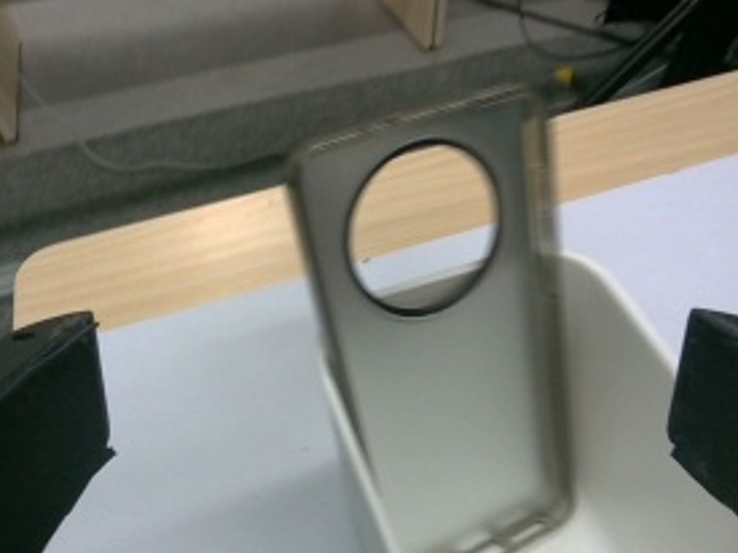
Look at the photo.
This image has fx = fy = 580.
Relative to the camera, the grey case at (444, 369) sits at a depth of 0.178 m.
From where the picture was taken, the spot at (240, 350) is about 0.289 m away.
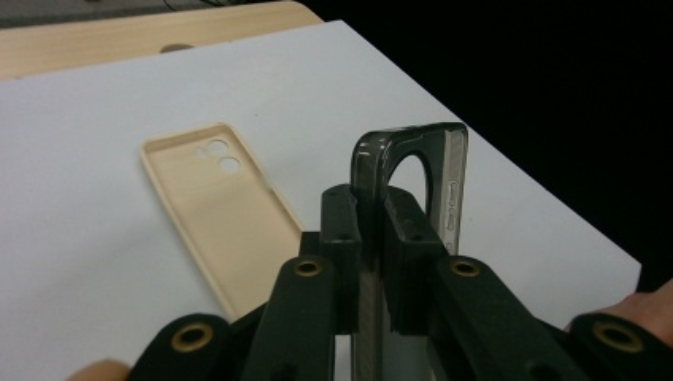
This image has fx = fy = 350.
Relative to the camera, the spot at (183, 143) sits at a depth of 0.295 m.
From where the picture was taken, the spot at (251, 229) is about 0.269 m away.
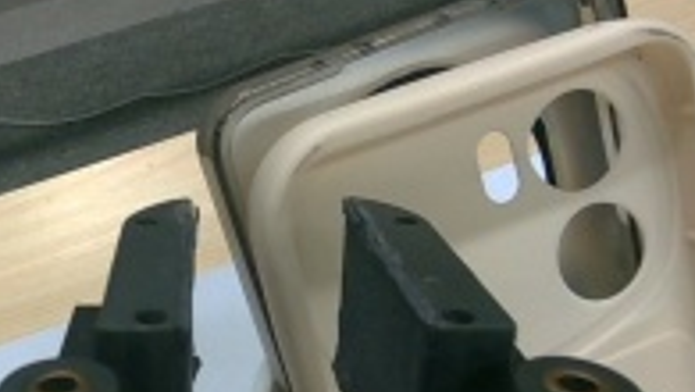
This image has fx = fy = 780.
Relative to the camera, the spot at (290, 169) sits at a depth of 0.116 m.
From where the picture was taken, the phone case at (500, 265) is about 0.143 m away.
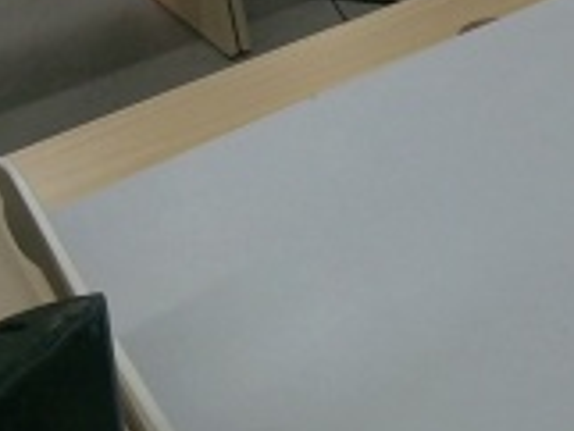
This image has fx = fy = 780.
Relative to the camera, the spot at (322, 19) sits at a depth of 1.947 m.
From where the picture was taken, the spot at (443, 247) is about 0.336 m away.
